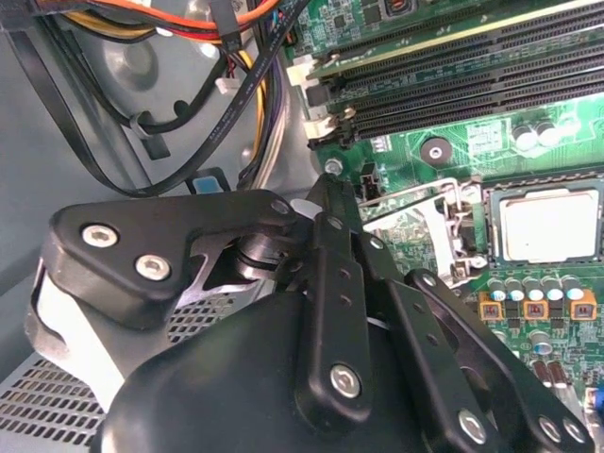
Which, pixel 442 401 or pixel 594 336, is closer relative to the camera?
pixel 442 401

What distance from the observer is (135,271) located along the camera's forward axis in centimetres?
7.0

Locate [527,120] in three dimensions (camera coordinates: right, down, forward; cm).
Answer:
(8.3, -3.8, 13.5)

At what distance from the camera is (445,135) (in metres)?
0.146

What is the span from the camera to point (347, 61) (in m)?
0.112

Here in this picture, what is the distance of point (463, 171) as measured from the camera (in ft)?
0.499

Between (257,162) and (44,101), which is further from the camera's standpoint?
(257,162)

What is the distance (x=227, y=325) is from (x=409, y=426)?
1.54 inches

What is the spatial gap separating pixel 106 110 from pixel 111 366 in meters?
0.174

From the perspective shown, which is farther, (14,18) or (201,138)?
(201,138)

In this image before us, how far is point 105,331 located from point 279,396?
34mm

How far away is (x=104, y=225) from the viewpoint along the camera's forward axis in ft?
0.250

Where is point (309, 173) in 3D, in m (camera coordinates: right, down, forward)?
(0.004, -0.025, 0.185)

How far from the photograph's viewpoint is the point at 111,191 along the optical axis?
19.6 cm

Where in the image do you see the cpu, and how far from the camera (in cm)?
(550, 226), 14.6 cm

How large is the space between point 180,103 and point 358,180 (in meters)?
0.096

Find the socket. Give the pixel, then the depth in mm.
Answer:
[489,236], 160 mm

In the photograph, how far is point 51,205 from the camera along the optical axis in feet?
0.546

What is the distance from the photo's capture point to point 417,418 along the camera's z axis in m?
0.071
